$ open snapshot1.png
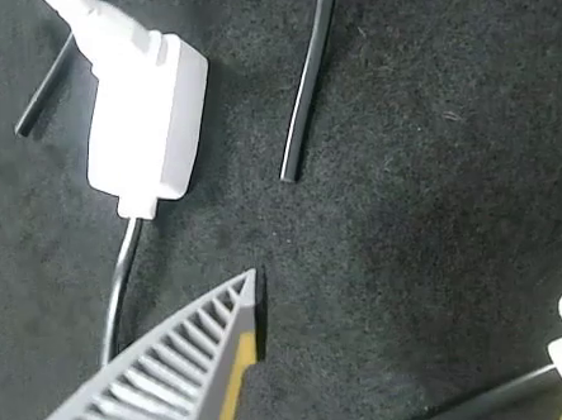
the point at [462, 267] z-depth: 160 mm
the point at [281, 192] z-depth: 184 mm
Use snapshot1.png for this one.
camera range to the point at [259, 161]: 188 mm
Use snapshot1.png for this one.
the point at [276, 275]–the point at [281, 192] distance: 26 mm
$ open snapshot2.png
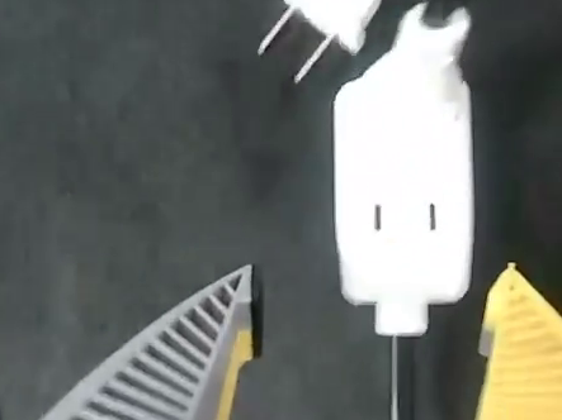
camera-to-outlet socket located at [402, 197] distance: 127 mm
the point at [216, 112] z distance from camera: 164 mm
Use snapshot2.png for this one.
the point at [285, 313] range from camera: 161 mm
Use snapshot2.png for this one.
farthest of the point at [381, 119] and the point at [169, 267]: The point at [169, 267]
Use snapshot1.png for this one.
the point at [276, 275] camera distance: 184 mm
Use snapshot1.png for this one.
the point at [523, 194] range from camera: 154 mm
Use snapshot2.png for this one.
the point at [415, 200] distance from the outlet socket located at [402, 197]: 3 mm
